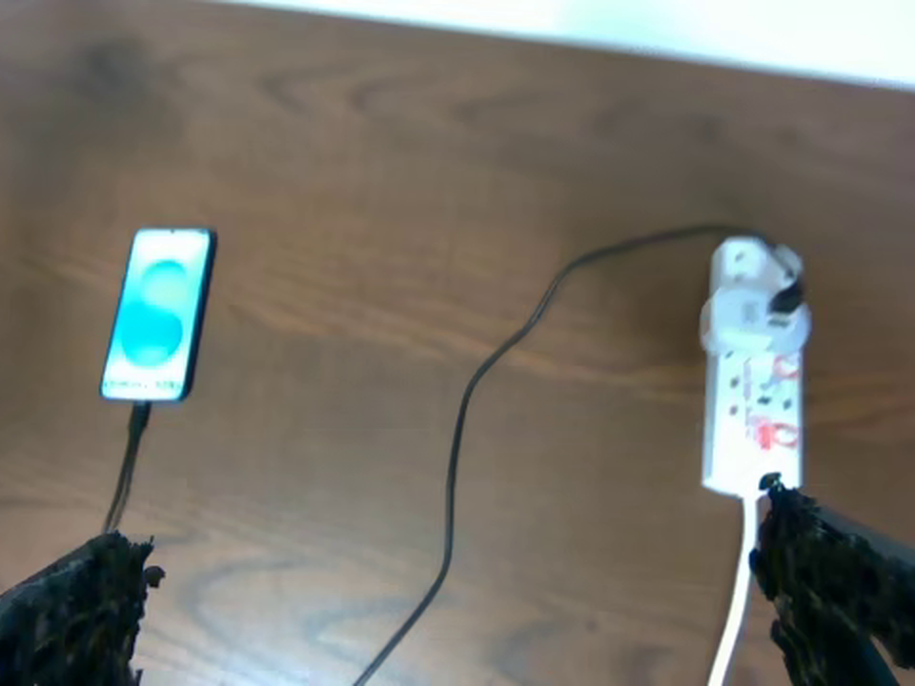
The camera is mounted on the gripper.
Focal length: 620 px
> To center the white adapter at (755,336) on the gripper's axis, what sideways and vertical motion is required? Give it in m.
0.24 meters right, then 0.11 meters down.
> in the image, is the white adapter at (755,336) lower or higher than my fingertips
Higher.
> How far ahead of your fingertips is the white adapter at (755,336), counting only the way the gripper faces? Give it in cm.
34 centimeters.
